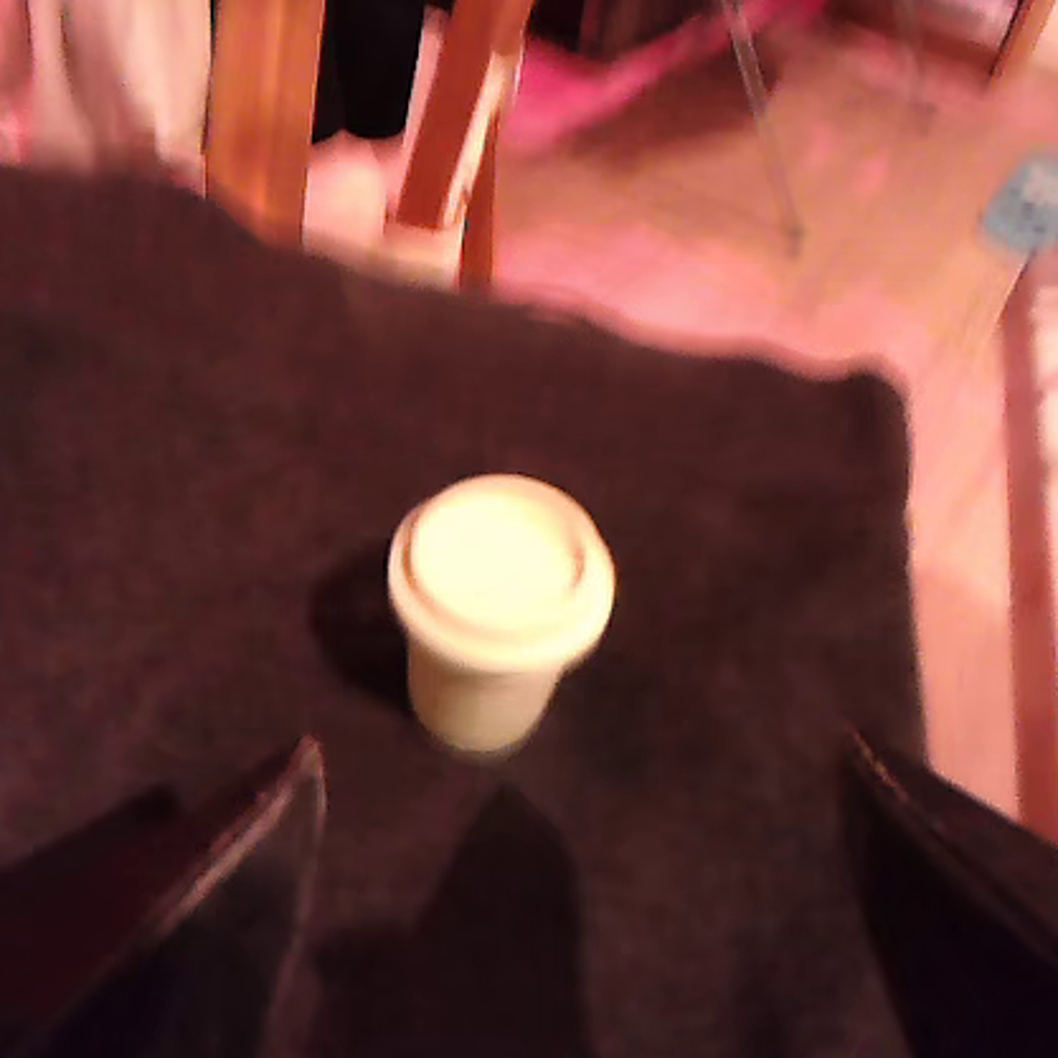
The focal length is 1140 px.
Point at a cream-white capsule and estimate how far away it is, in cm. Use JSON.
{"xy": [498, 607], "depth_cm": 17.4}
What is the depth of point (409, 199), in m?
0.77
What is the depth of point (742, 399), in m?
0.28
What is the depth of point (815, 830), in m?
0.19
